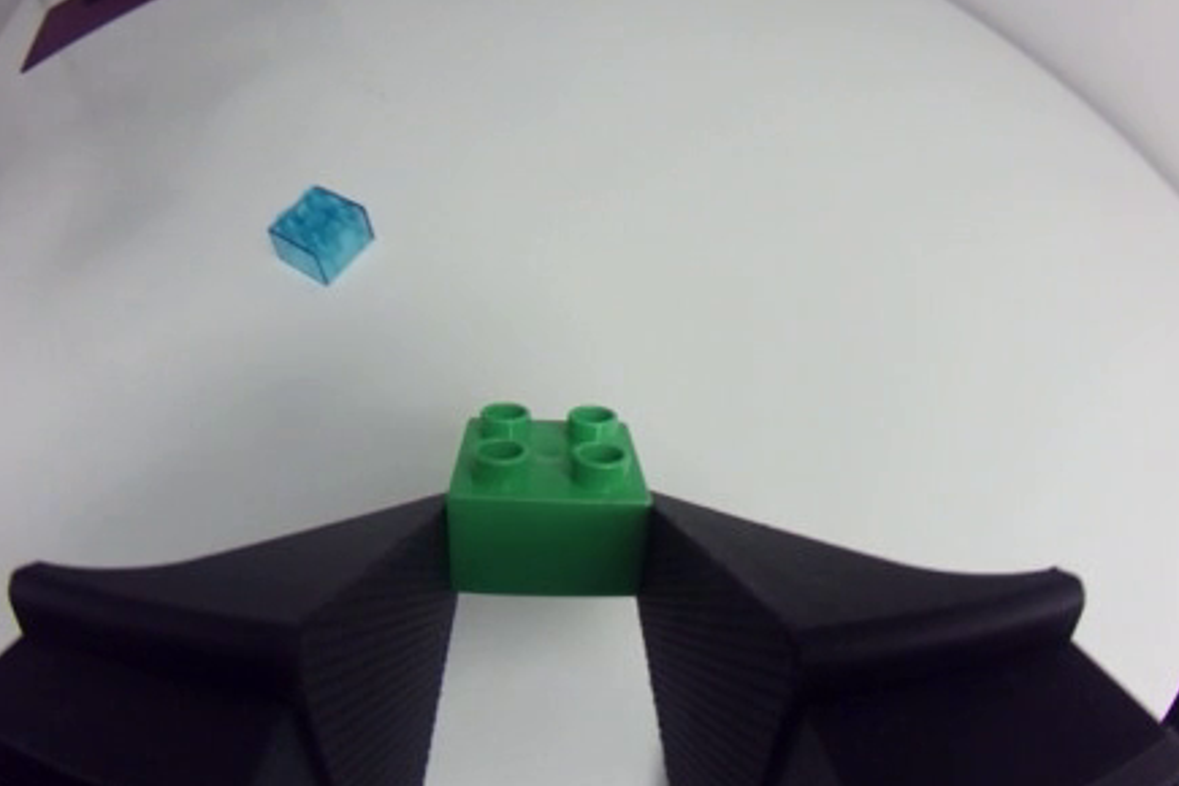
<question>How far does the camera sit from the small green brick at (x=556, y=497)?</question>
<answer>9.7 centimetres</answer>
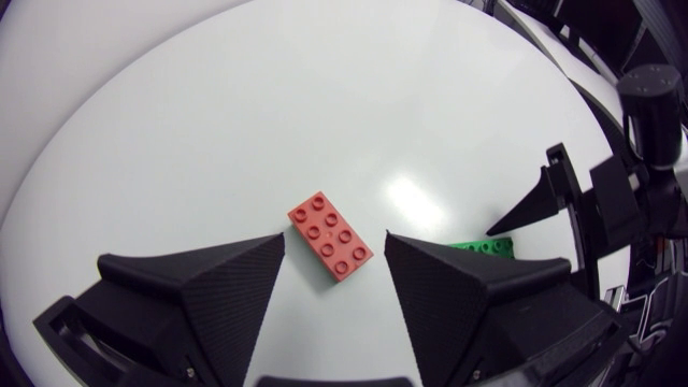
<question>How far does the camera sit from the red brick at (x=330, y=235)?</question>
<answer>17.2 centimetres</answer>
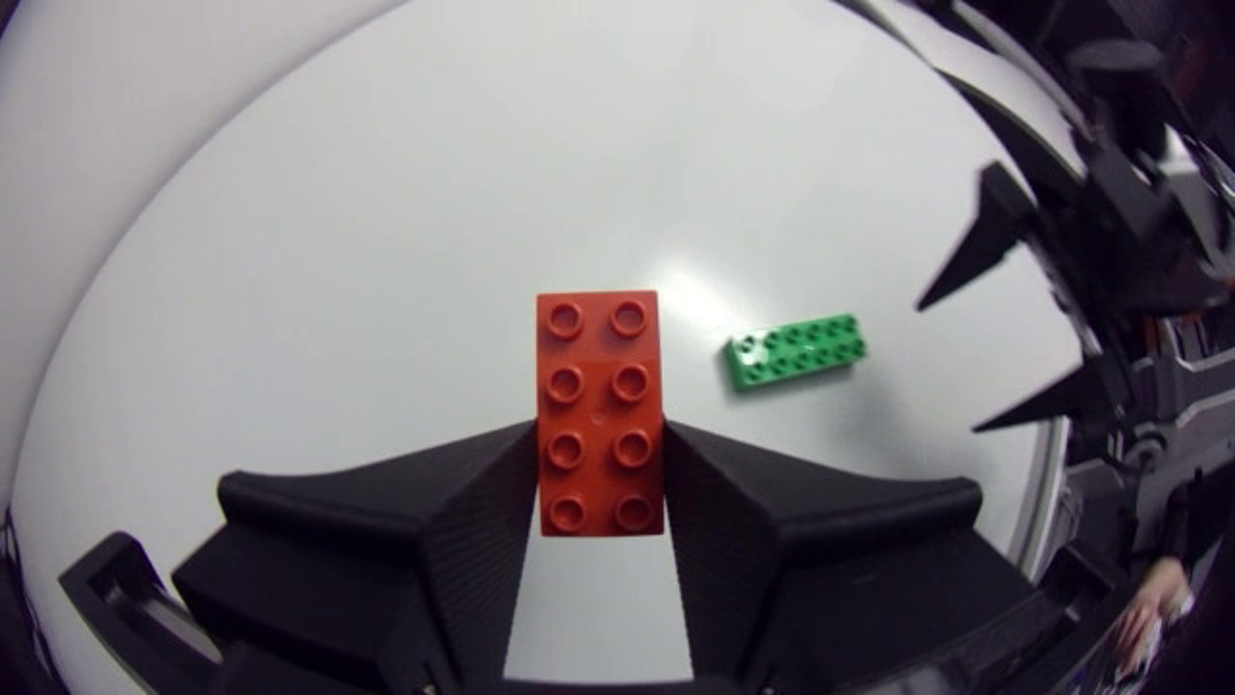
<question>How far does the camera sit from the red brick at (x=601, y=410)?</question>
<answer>10.9 centimetres</answer>
